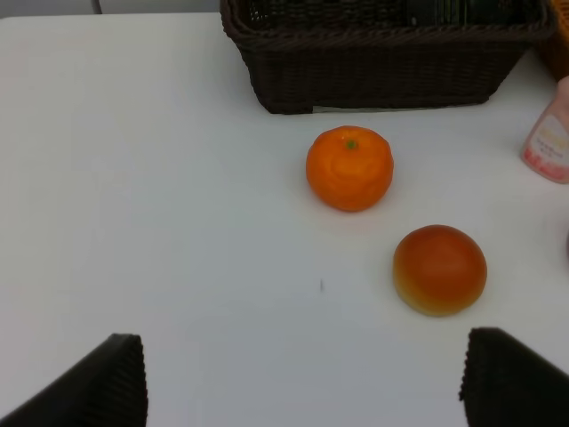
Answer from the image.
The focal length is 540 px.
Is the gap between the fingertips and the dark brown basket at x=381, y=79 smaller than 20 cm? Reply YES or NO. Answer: NO
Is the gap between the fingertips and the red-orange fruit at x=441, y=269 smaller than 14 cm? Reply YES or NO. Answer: NO
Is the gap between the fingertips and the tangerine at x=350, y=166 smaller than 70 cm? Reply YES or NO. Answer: YES
